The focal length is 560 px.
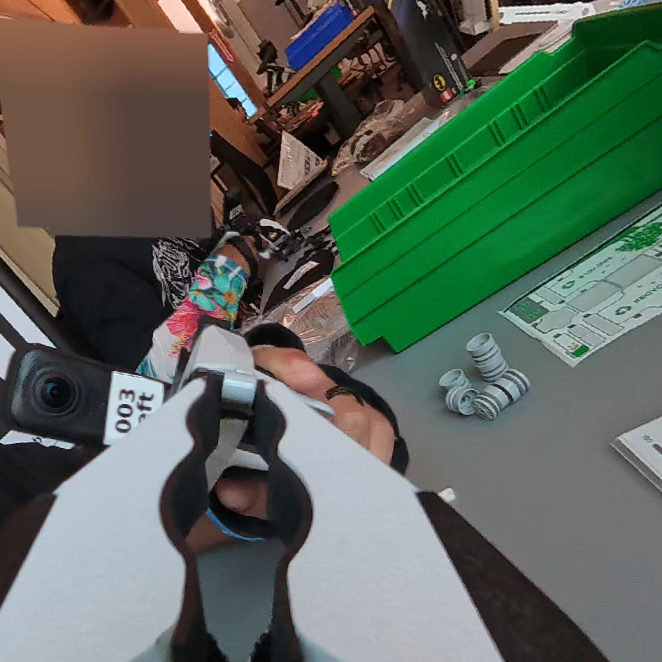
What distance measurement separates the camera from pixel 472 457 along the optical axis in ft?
1.163

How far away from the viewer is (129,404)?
0.286 m

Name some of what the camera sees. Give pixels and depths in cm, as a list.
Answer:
- green bin [551,179]: 47.6 cm

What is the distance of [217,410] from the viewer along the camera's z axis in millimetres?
126

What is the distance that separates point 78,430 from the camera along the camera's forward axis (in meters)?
0.266

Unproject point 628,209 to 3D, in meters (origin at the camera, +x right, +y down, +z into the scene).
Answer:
(0.215, -0.079, 0.497)

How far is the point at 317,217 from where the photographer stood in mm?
1422

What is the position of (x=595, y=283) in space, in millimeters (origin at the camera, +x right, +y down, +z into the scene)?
(174, -23, 438)

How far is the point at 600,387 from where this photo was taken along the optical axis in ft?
1.131

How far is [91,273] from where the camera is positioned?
95.3 cm

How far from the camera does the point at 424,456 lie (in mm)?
382
